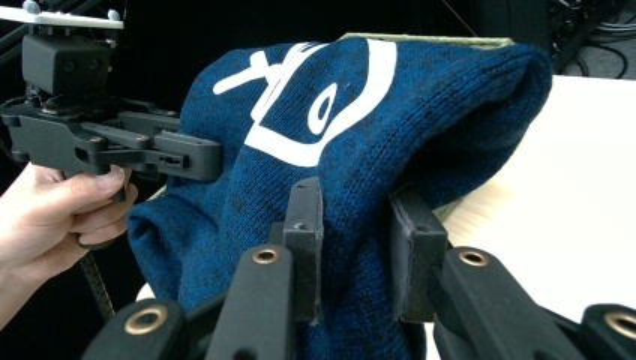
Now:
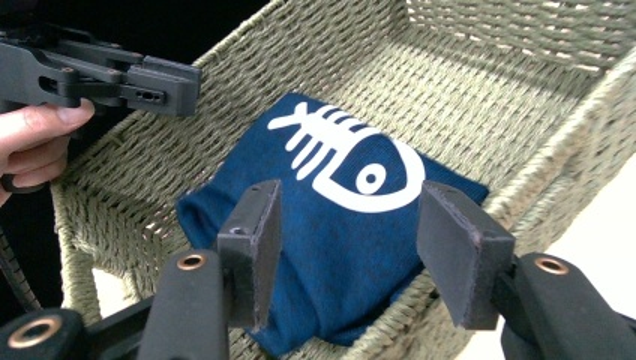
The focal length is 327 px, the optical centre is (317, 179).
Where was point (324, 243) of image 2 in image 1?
hidden
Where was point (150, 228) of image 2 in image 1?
hidden
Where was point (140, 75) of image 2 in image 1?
moved
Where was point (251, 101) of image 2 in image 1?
hidden
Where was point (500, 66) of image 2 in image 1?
hidden
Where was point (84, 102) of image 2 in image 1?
moved
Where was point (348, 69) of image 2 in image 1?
hidden
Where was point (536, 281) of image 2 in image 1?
on the gripper
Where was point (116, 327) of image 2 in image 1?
on the gripper
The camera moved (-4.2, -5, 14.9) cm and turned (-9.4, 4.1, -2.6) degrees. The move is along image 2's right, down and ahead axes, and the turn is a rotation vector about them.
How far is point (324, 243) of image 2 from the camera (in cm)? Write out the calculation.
In image 1: hidden, so can't triangulate
Estimated depth ≈ 21.4 cm
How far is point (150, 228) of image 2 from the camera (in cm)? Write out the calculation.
In image 1: hidden, so can't triangulate
Estimated depth ≈ 31.7 cm
